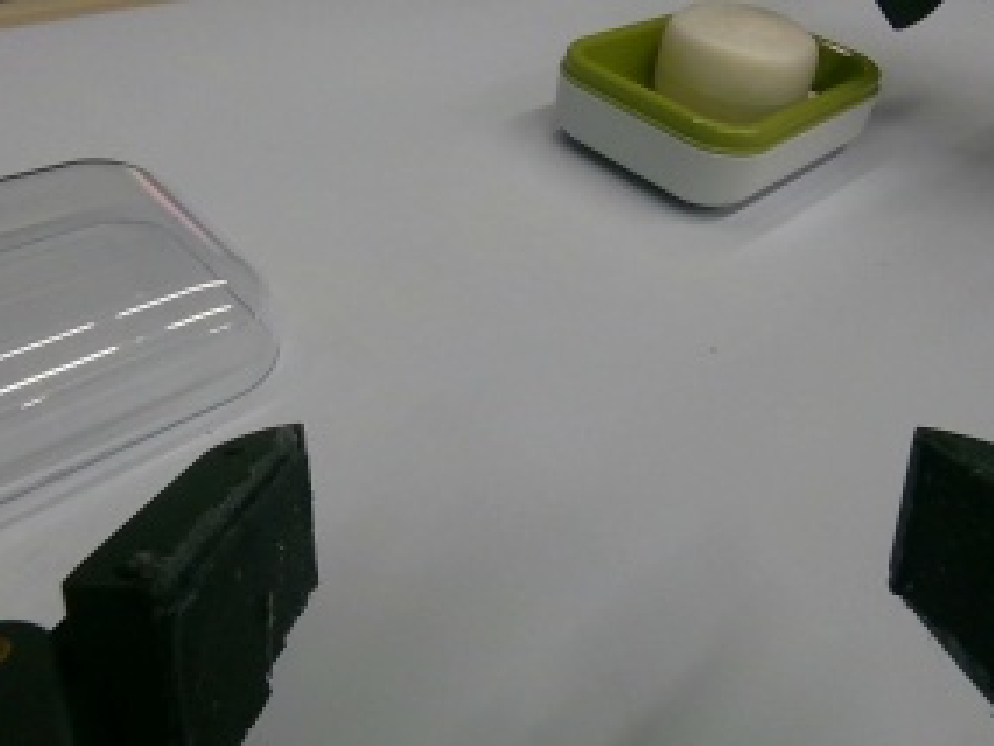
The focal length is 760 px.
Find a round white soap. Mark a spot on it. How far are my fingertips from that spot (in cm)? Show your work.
Where the fingertips would meet: pixel (604, 471), depth ≈ 11.4 cm
Round white soap: pixel (736, 54), depth ≈ 29.5 cm
Ahead = object depth − fingertip depth = 29.5 − 11.4 = 18.1 cm
Right of the fingertips ≈ 6.7 cm
Down from the fingertips ≈ -15.1 cm
Straight-line distance = √(ahead² + right² + down²) = √(18.1² + 6.7² + (-15.1)²) = 24.5 cm
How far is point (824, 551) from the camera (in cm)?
19.4
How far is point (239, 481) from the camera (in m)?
0.080
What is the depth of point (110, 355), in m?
0.205
